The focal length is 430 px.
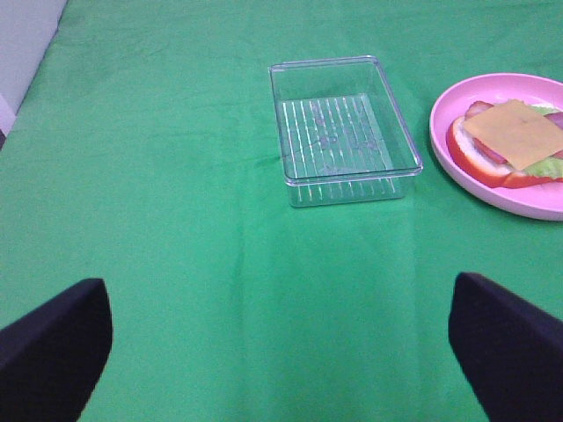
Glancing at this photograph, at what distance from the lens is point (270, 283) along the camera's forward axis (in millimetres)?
394

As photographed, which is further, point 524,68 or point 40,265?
point 524,68

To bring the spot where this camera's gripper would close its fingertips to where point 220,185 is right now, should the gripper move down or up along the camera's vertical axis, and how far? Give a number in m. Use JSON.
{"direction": "up", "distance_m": 0.039}

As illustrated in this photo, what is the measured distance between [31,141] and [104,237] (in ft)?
0.60

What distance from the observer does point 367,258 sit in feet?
1.34

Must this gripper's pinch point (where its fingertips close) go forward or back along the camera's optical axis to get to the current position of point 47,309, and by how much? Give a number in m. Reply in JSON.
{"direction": "back", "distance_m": 0.024}

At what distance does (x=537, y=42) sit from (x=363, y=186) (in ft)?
1.31

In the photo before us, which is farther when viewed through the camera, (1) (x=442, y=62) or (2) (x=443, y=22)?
(2) (x=443, y=22)

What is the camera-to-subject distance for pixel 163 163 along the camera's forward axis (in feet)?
1.61

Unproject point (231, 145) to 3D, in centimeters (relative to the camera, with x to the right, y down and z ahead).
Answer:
(-5.6, -5.4, 50.7)

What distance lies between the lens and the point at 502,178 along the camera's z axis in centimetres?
44.3

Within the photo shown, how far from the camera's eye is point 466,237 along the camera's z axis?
42.1cm

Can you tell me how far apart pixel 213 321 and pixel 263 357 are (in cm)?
5.3

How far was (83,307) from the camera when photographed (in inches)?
4.11

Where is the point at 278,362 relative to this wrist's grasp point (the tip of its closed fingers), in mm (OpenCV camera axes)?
(-1, 105, 229)

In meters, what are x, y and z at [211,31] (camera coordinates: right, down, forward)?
(-0.104, -0.245, 0.665)

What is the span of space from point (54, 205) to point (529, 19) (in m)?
0.70

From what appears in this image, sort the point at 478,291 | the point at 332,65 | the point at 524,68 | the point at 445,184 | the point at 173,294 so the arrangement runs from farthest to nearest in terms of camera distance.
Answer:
1. the point at 524,68
2. the point at 332,65
3. the point at 445,184
4. the point at 173,294
5. the point at 478,291

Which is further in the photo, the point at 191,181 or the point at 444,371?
the point at 191,181

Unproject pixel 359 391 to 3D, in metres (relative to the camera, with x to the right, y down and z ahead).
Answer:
(0.061, 0.153, 0.335)

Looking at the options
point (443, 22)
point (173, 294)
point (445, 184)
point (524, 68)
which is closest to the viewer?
point (173, 294)

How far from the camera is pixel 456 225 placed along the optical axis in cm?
43.0

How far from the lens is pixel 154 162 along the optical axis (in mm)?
493

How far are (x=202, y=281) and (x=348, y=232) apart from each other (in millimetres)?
148

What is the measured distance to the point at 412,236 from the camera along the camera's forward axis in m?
0.42

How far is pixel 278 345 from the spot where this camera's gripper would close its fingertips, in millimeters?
257

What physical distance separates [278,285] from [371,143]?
0.21m
